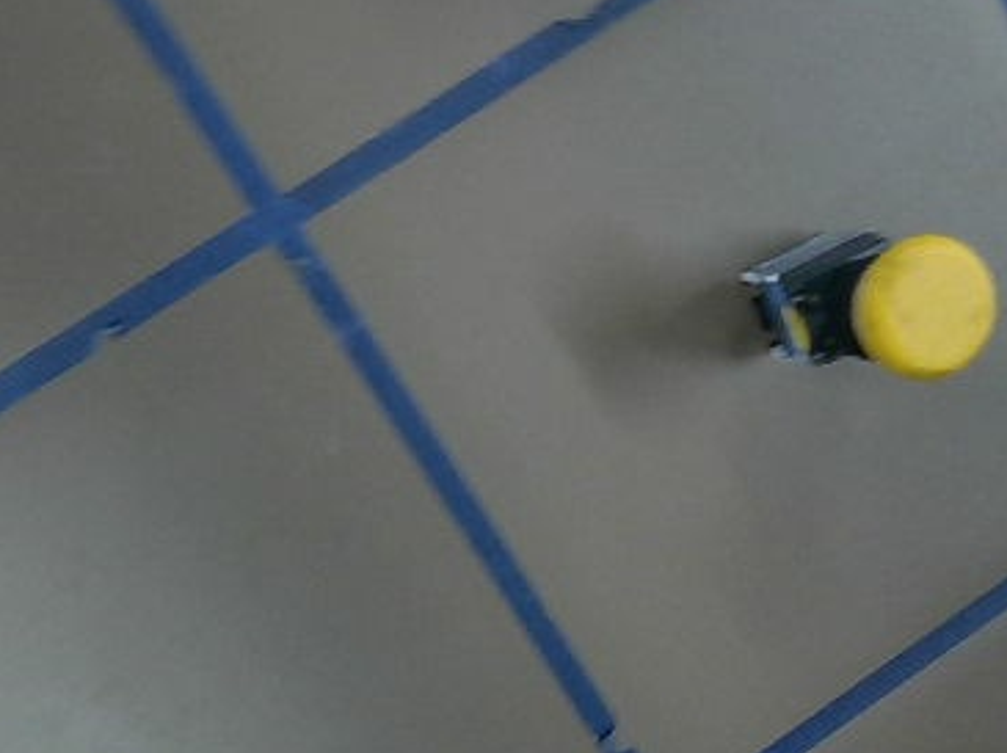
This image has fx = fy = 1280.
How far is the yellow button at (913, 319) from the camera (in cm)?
33.5
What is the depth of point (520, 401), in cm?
39.6
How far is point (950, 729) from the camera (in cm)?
44.5
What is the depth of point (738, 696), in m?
0.427
